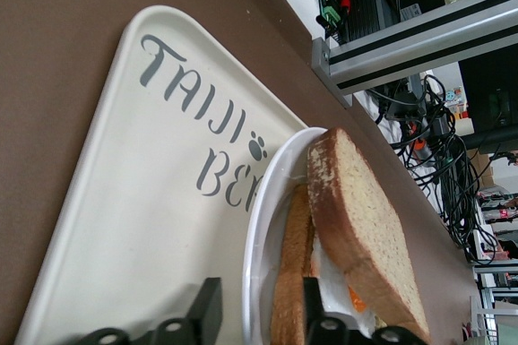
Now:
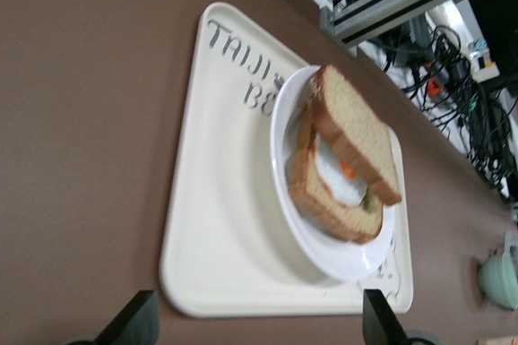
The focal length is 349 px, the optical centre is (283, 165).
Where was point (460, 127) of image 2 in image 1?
[435, 184]
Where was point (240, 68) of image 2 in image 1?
[195, 124]
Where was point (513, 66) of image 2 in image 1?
[492, 126]
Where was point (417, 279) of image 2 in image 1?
out of view
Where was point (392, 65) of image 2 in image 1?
[384, 118]
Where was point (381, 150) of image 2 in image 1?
[403, 261]
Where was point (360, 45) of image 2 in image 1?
[357, 93]
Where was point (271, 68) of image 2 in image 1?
[246, 123]
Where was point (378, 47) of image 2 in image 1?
[369, 94]
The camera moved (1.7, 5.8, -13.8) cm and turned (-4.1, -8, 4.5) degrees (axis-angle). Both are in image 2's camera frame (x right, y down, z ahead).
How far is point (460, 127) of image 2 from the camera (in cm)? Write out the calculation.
Match in image 1: (435, 184)
Lens distortion: small
With the camera's turn undone = (435, 184) rotated by (4.1, 8, -4.5) degrees = (497, 145)
Shift in x = 497 - 460 = 37 px
Pixels from centre = 497 - 283 = 214 px
Depth = (focal length * move right - pixels from centre * move ahead) / shift = (349 * 1.7 - 214 * (-13.8)) / 37 = (593.3 - (-2953.2)) / 37 = 3546.5 / 37 = 95.9 cm
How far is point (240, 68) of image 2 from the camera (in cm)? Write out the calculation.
Match in image 1: (195, 124)
Lens distortion: small
With the camera's turn undone = (195, 124) rotated by (4.1, 8, -4.5) degrees = (241, 105)
Shift in y = 105 - 68 = 37 px
Pixels from centre = 105 - 165 = -60 px
Depth = (focal length * move down - pixels from centre * move ahead) / shift = (349 * 5.8 - (-60) * (-13.8)) / 37 = (2024.2 - 828) / 37 = 1196.2 / 37 = 32.3 cm
